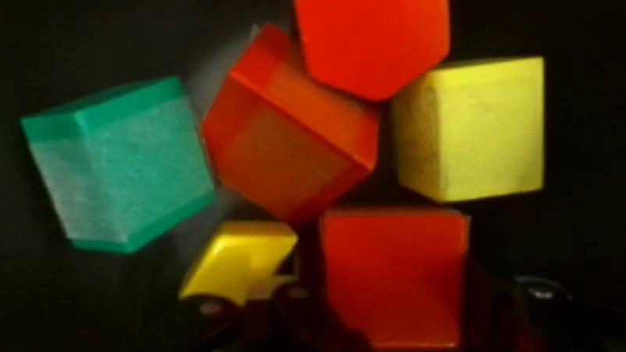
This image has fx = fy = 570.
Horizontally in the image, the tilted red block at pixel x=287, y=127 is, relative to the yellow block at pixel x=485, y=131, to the left.
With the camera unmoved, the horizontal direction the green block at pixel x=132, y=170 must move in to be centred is right.
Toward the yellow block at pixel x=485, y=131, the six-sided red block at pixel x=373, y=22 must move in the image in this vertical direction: down.
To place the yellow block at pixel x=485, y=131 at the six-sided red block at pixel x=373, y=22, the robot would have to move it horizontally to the left in the image.
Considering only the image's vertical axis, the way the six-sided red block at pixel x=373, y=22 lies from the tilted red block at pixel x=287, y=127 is up.
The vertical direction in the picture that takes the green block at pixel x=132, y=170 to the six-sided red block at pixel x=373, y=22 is up.
